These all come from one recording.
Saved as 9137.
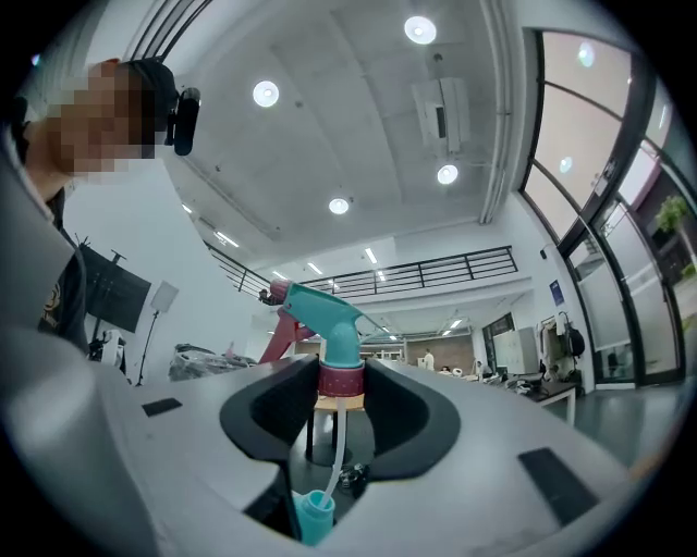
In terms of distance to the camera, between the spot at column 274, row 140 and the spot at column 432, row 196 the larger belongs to the spot at column 432, row 196.
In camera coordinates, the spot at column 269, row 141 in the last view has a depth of 3.09 m.
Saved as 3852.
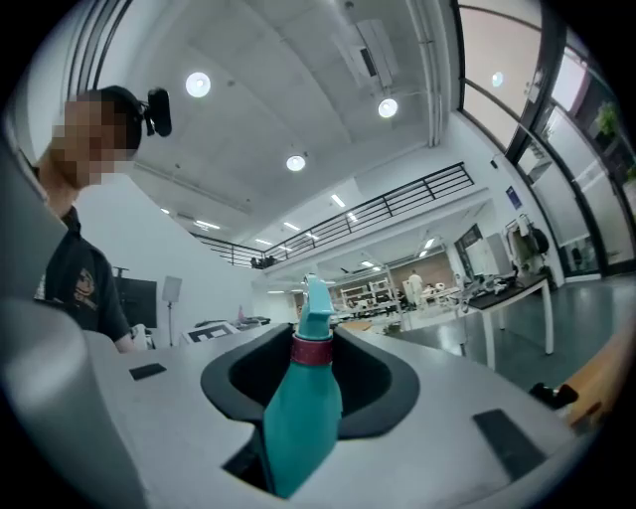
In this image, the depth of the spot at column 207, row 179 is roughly 4.06 m.
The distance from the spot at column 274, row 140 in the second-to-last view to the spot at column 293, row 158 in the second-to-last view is 0.63 m.
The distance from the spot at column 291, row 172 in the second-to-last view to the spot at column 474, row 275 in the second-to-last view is 5.37 m.
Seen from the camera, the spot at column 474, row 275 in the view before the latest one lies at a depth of 3.44 m.
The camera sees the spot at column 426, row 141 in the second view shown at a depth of 3.25 m.
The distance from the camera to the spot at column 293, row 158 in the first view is 3.50 m.
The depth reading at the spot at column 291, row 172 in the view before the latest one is 3.83 m.
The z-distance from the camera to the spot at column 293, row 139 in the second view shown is 3.62 m.
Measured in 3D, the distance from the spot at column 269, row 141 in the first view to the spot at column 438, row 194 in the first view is 4.72 m.
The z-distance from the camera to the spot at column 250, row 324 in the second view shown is 1.56 m.
